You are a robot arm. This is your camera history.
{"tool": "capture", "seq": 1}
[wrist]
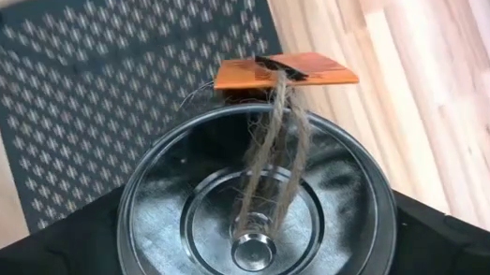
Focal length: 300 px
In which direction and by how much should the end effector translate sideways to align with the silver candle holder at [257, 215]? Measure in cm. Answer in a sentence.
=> The left/right displacement of the silver candle holder at [257, 215] relative to the tool tip is 0.1 cm to the right.
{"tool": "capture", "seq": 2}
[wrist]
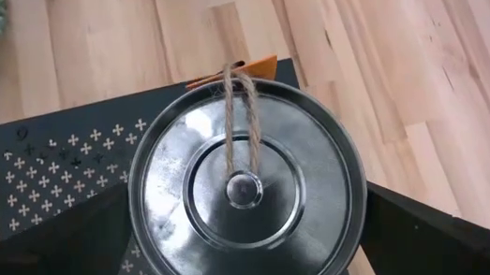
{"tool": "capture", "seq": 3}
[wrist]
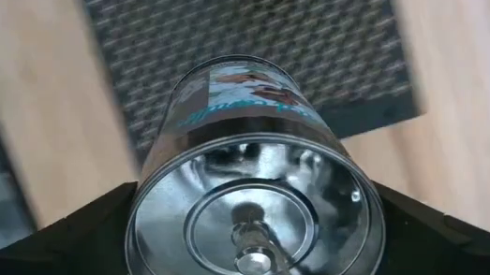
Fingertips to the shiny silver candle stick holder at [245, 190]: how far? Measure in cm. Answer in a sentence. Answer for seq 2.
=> The separation between the fingertips and the shiny silver candle stick holder at [245, 190] measures 2.0 cm.
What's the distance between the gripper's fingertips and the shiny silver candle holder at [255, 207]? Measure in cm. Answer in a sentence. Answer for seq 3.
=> The shiny silver candle holder at [255, 207] sits 2.3 cm from the gripper's fingertips.
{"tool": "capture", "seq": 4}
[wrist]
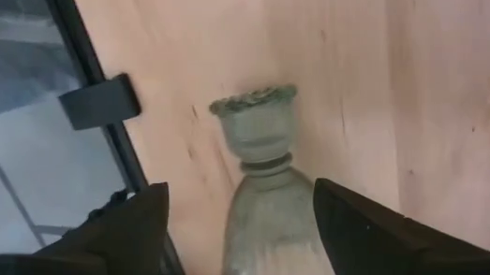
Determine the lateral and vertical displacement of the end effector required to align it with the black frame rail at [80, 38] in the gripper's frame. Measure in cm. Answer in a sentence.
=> Depth aside, aligning with the black frame rail at [80, 38] needs a move of 8.8 cm to the left and 5.0 cm up.
